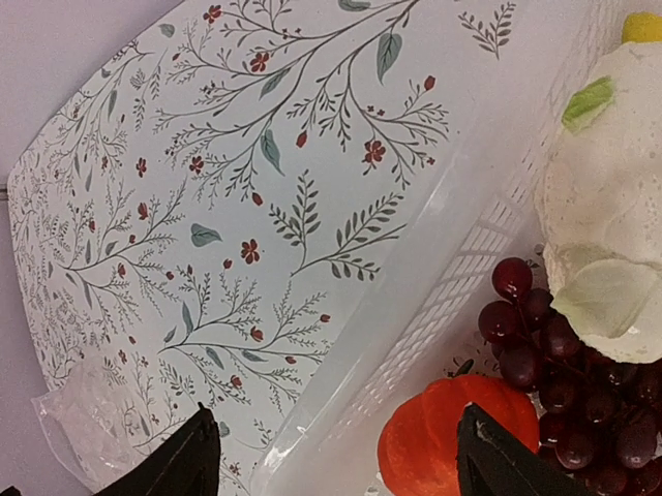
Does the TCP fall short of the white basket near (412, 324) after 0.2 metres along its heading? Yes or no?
No
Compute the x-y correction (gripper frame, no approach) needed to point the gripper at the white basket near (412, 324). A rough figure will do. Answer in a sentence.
In the tool frame, pointing the fingers straight at the white basket near (412, 324) calls for a shift of 5 centimetres right and 4 centimetres down.
